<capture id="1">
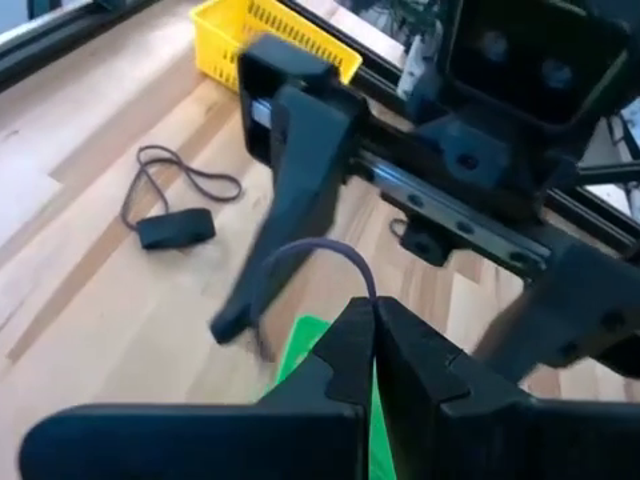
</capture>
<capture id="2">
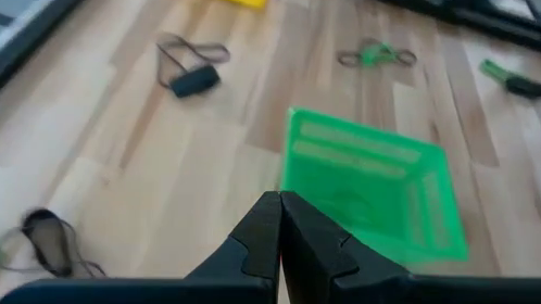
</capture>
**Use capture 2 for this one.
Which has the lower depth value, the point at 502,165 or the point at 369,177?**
The point at 369,177 is nearer the lens.

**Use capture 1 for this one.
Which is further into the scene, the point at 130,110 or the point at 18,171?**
The point at 130,110 is the farther one.

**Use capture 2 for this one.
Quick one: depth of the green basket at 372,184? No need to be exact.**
Close to 36 cm.

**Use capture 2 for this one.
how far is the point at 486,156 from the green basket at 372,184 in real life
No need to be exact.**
Roughly 18 cm.

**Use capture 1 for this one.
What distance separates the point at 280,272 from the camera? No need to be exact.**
Roughly 14 cm.

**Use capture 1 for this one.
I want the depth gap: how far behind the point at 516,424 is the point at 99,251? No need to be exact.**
That's about 26 cm.

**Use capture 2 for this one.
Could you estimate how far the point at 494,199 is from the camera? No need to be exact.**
Around 40 cm.

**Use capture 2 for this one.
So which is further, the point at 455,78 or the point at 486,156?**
It's the point at 455,78.

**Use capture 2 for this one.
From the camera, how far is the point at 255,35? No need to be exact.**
Looks like 46 cm.

